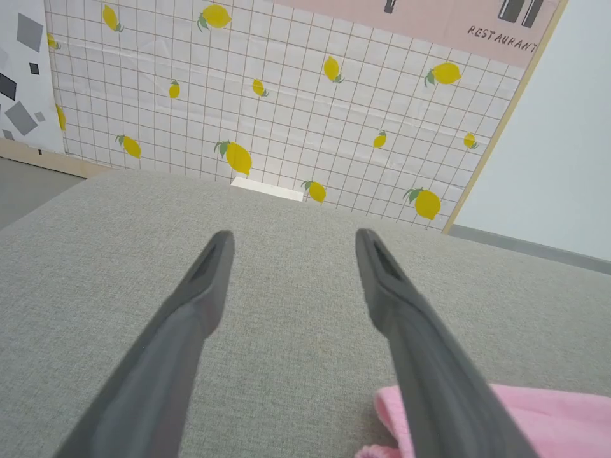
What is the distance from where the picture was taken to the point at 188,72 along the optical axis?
0.793m

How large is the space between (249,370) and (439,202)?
0.880m

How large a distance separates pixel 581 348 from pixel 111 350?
1.332 feet

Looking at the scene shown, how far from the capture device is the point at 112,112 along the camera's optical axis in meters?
0.857

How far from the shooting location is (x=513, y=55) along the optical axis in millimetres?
751

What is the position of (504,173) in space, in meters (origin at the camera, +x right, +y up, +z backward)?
(0.661, 0.185, -1.074)

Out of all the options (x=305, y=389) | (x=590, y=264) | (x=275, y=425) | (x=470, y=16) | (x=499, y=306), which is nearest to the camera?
(x=275, y=425)

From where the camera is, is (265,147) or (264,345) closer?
(264,345)

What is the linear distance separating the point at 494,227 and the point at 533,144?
31.2cm

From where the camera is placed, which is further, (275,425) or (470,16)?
(470,16)

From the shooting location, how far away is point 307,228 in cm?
37.6

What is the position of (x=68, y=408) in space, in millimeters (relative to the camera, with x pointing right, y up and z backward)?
(-135, -103, -166)

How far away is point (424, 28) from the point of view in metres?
0.729

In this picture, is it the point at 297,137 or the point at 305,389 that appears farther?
the point at 297,137

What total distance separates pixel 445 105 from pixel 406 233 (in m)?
0.549

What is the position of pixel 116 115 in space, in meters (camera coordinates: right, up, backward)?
(-0.559, 0.336, -0.861)

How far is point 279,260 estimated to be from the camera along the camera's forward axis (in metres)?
0.312

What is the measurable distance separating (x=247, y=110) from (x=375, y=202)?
0.464 meters

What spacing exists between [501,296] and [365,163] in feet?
2.025

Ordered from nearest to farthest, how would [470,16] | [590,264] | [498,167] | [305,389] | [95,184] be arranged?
[305,389] < [95,184] < [470,16] < [498,167] < [590,264]

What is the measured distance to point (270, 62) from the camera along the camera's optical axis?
0.774 m

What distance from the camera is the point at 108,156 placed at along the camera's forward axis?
0.932 m

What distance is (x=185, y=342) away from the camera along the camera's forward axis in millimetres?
74
